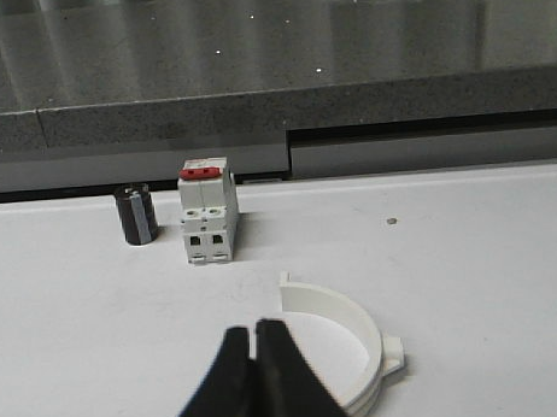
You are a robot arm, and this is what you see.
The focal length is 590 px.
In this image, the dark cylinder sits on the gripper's left.
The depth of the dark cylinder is 48.8 cm.
